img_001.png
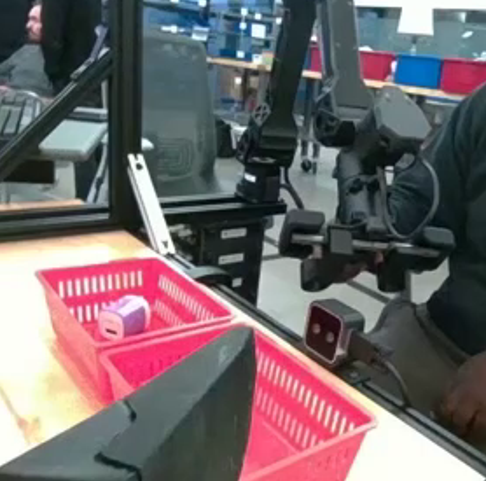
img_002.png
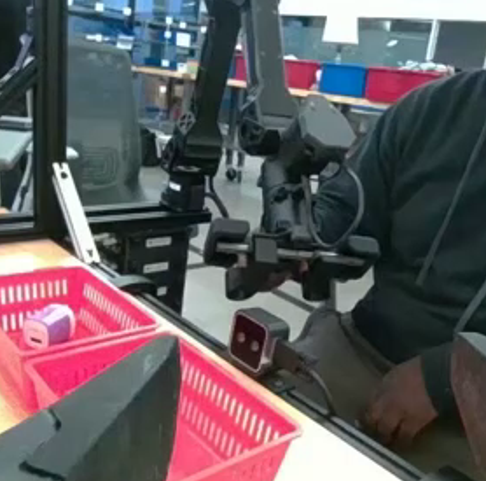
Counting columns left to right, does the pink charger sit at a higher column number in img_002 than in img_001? No
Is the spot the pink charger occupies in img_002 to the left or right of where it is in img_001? Left
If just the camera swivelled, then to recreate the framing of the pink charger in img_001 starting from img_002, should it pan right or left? Left
